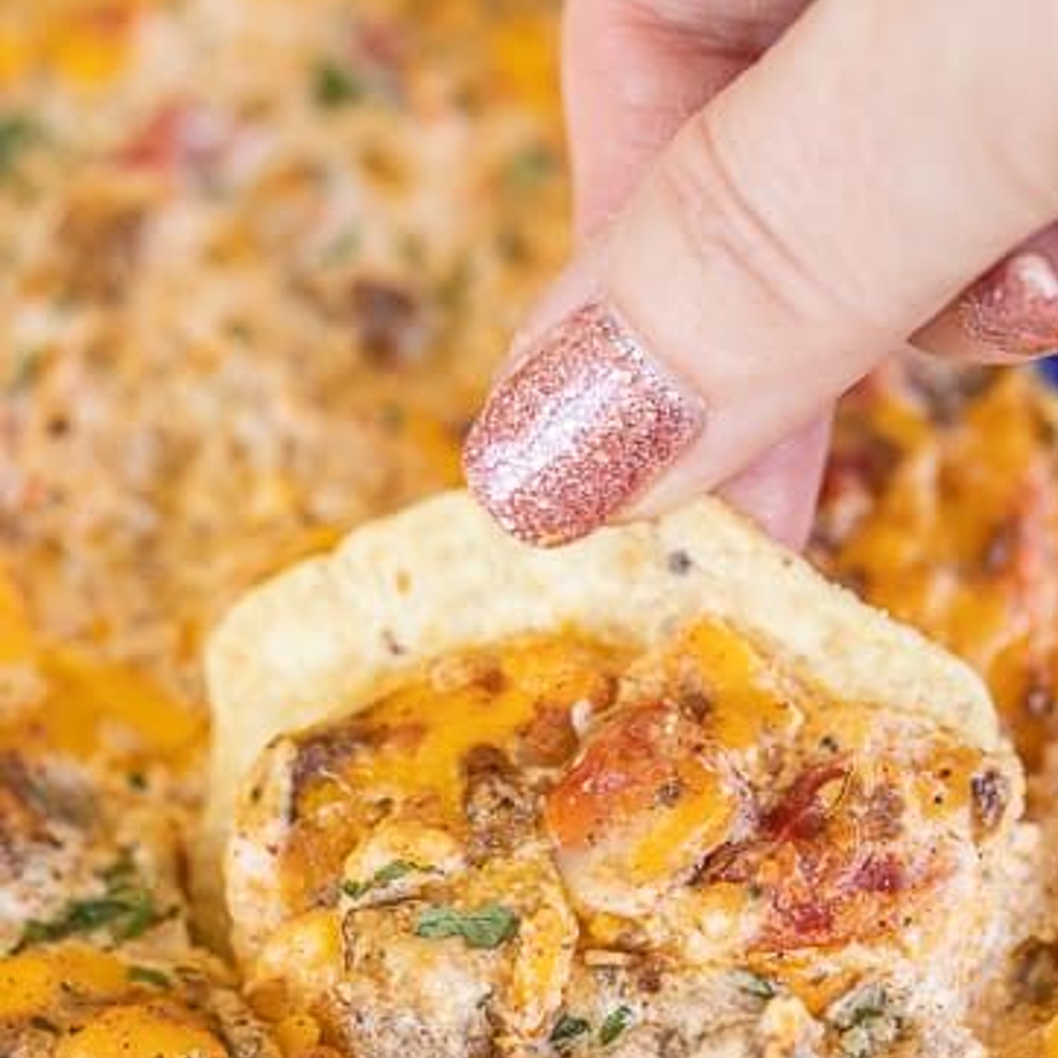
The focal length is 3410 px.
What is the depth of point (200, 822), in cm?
25.1
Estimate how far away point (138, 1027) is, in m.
0.220
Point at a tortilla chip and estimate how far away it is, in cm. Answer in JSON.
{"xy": [542, 591], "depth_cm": 24.2}
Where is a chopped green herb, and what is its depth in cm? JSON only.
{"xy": [100, 910], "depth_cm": 23.8}
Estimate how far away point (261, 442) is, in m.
0.278
